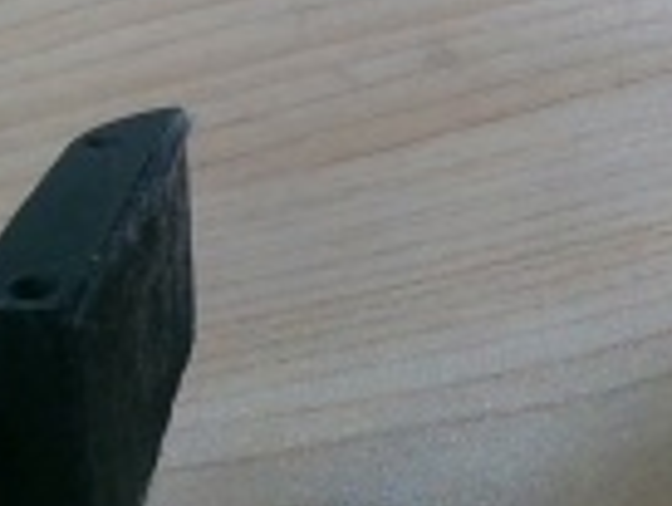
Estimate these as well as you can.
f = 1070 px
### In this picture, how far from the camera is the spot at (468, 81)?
That's 17.4 centimeters.

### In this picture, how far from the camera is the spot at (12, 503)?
That's 7.5 centimeters.

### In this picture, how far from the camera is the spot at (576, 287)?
That's 15.2 centimeters.

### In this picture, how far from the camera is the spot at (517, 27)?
That's 18.0 centimeters.

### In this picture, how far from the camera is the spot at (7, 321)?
That's 7.0 centimeters.

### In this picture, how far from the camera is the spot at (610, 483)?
That's 13.8 centimeters.

